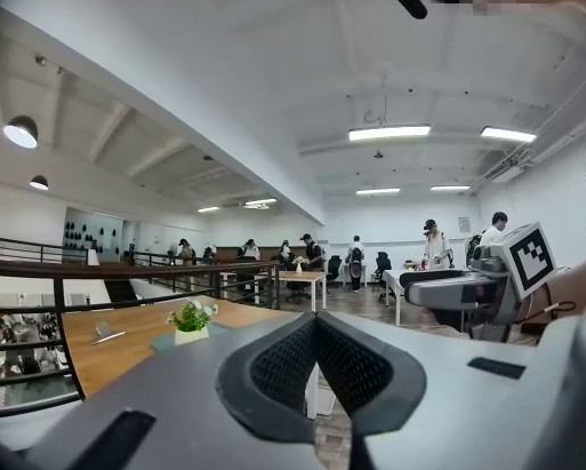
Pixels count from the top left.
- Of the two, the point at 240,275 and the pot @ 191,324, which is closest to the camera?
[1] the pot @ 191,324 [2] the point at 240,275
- 1
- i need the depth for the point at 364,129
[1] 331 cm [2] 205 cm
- 2
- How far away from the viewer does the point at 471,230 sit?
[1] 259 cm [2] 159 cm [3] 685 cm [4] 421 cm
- 4
